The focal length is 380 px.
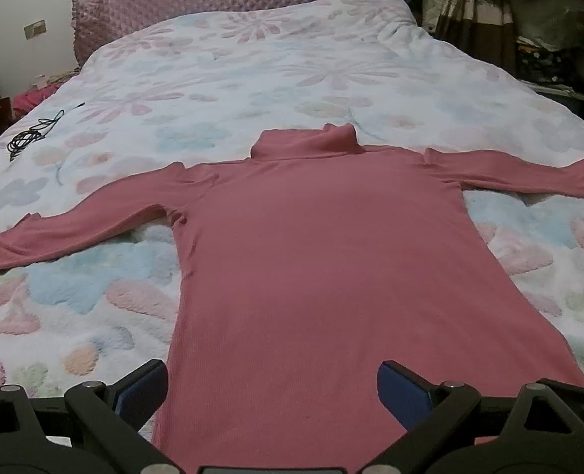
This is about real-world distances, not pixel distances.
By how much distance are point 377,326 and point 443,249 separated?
0.450ft

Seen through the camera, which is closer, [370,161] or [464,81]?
[370,161]

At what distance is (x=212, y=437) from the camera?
23.1 centimetres

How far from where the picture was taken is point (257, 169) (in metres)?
0.56

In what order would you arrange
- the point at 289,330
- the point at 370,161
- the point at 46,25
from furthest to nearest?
the point at 46,25 → the point at 370,161 → the point at 289,330

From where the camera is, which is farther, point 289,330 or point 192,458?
point 289,330

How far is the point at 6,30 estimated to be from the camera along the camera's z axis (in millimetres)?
1722

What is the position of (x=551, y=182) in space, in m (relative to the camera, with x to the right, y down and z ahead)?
(0.443, -0.104, 0.527)

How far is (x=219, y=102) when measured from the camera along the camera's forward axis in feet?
2.77

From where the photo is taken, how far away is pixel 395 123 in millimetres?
688

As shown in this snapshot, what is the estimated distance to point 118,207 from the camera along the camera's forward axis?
0.47 metres

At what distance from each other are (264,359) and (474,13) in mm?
1986

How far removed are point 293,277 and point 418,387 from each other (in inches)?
9.95

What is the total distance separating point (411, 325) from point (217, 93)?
0.80 meters

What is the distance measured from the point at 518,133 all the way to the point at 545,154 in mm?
83

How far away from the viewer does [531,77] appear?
4.975 ft

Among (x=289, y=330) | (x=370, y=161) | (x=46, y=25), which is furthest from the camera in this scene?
(x=46, y=25)

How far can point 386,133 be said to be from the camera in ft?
2.15

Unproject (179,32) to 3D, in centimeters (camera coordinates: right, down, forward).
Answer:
(-51.8, -99.7, 155.5)

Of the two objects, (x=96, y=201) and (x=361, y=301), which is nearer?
(x=361, y=301)

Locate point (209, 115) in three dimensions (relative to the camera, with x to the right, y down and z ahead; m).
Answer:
(-0.176, -0.268, 0.779)

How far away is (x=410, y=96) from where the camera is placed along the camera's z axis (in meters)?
0.81

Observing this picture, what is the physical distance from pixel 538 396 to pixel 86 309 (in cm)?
36.5
